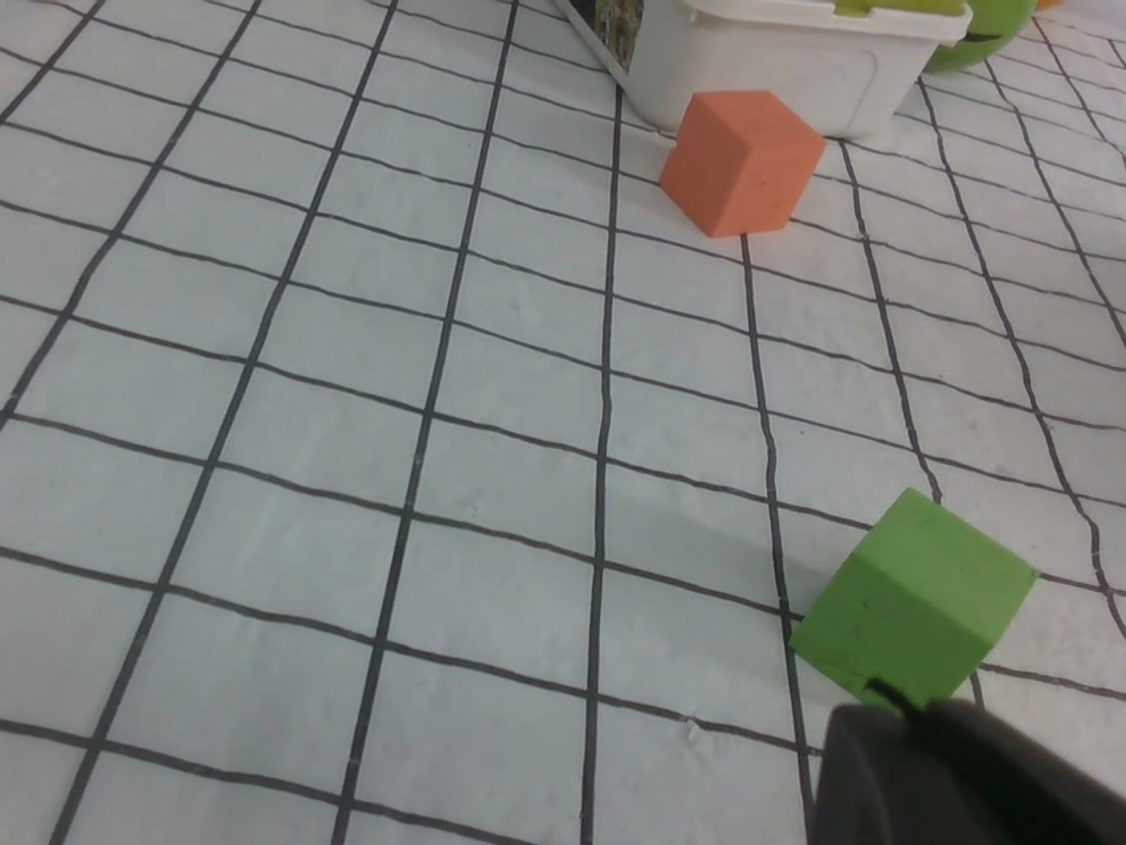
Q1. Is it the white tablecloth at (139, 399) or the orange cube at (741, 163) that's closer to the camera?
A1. white tablecloth

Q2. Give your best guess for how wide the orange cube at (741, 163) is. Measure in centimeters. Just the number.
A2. 4.6

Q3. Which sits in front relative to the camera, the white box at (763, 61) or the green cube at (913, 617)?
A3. green cube

